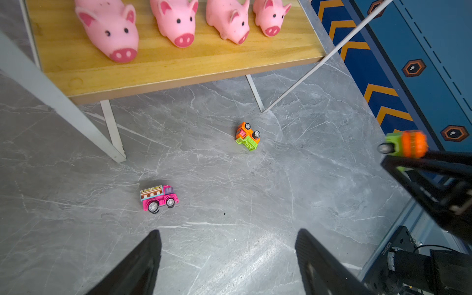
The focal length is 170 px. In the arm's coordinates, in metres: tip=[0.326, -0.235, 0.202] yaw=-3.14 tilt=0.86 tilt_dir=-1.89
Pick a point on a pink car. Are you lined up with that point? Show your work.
Pink car: at (158, 198)
Going straight down, the gripper lands at: (187, 218)
Offset right in the image ≈ -0.045 m
Offset up in the image ≈ 0.028 m
Image right, in the arm's axes = (cos(yaw), sin(yaw)) = (cos(-3.14), sin(-3.14)) = (-1.000, -0.002)
Image up, in the arm's axes = (-sin(yaw), cos(yaw)) = (0.002, -1.000)
Move = offset right * image right + offset up * image up = -0.045 * (-1.000, -0.002) + 0.028 * (0.002, -1.000) = (0.045, -0.028) m
New position = tip + move = (0.326, -0.235) + (0.045, -0.028) = (0.371, -0.263) m
Length of the move = sqrt(0.045^2 + (-0.028)^2) = 0.053 m
Lined up (within 0.02 m)? 0.053 >= 0.02, so no
